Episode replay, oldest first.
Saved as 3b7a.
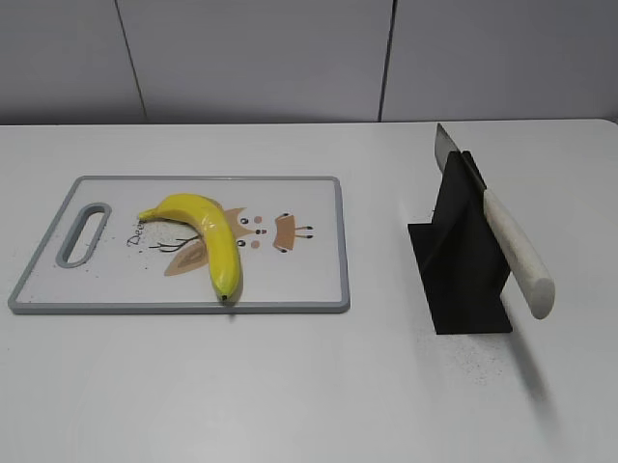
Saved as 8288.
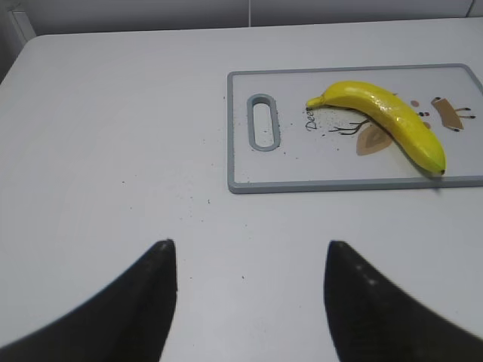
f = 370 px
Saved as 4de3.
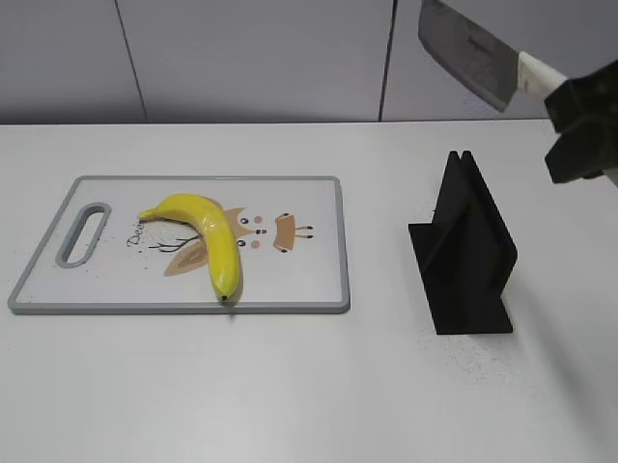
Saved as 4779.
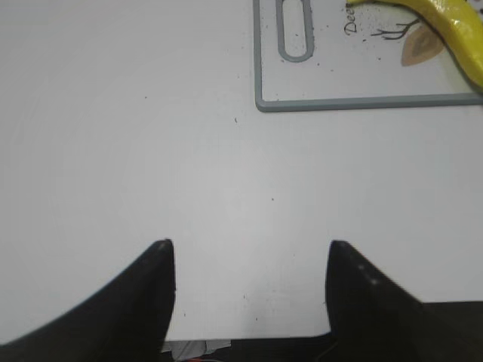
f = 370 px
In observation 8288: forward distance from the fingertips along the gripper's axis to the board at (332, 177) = 29.9 centimetres.
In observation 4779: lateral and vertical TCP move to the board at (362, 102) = Right: 12.0 centimetres; up: 0.3 centimetres.
